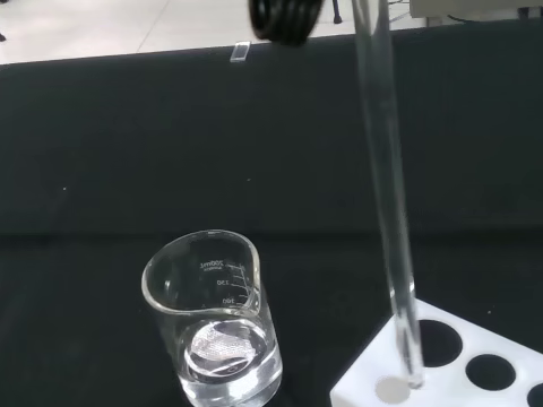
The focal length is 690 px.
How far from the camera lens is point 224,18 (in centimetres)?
271.4

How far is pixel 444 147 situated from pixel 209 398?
30.9 cm

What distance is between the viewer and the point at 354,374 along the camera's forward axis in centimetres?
32.7

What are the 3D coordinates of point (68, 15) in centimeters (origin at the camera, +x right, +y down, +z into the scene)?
(-89.2, -83.0, 301.1)

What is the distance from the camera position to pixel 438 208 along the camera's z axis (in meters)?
0.539

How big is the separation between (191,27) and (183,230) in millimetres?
2250

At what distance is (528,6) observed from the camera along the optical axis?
7.165 feet

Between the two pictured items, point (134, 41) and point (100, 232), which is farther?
point (134, 41)

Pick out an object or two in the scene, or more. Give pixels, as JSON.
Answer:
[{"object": "beaker", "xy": [214, 323]}]

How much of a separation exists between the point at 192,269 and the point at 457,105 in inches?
13.37

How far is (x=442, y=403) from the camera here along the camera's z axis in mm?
309

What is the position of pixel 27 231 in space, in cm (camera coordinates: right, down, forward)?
(-21.3, 2.4, 60.1)

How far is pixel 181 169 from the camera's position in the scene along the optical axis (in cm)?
63.8

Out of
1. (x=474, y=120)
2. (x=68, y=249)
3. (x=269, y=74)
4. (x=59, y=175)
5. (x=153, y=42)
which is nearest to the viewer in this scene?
(x=68, y=249)

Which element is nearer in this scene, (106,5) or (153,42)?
(153,42)

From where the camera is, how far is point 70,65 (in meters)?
0.852

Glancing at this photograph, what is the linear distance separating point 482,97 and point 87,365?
1.380 ft

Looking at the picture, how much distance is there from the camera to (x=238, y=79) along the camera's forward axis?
2.468 ft
